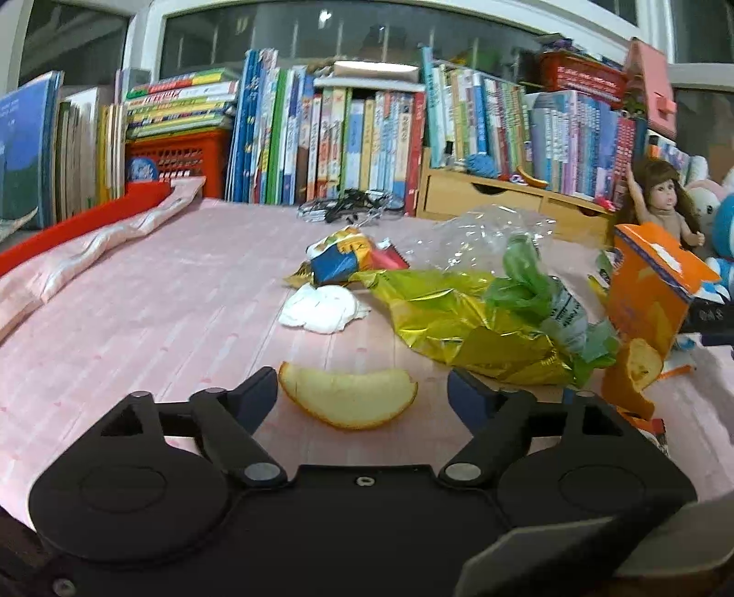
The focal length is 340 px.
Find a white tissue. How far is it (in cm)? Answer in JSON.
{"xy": [325, 309], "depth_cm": 23.1}
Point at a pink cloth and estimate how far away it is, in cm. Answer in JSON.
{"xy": [174, 313], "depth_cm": 23.6}
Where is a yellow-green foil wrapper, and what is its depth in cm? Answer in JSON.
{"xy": [439, 313], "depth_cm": 21.4}
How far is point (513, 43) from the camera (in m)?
0.67
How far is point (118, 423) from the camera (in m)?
0.07
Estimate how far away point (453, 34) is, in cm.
68.6
